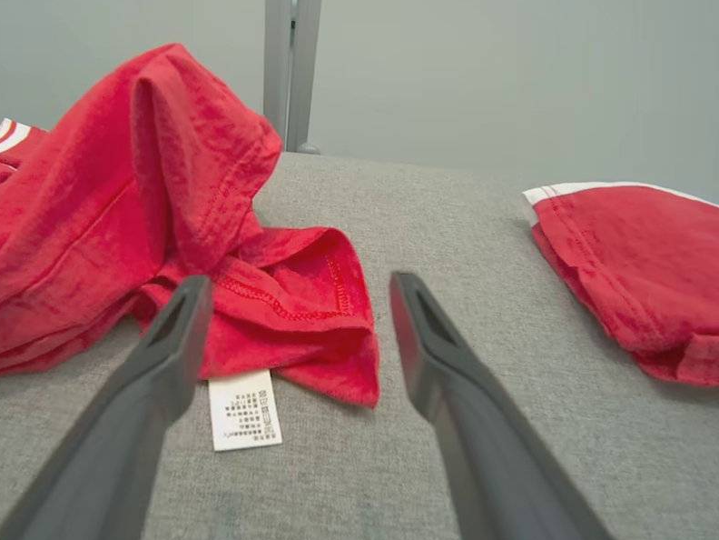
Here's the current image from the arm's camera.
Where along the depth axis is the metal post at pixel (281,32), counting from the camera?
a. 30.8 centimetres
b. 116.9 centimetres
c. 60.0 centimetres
c
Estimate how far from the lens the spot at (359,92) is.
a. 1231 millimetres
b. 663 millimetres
b
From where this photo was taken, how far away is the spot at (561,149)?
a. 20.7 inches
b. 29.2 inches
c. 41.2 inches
b
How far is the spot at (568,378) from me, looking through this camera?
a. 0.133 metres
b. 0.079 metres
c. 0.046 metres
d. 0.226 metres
d
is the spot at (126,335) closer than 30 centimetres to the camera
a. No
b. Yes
b
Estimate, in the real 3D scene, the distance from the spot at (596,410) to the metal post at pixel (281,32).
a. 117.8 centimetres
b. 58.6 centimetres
b
